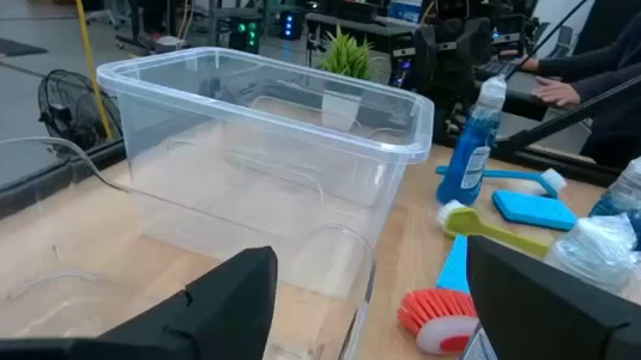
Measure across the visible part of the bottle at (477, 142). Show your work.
Real size ≈ 3.8 cm
Opposite edges: (460, 135), (489, 147)
Apparent size = √((489 − 460)² + (147 − 135)²) = 31 px
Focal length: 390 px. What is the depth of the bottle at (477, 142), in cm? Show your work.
Distance from the camera = focal length × real size / apparent size = 390 × 3.8 / 31 = 47.8 cm
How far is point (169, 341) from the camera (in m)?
0.056
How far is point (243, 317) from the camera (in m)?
0.078
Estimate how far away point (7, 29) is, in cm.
433.0
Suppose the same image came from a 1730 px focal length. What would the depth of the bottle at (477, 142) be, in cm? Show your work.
Distance from the camera = focal length × real size / apparent size = 1730 × 3.8 / 31 = 212.1 cm
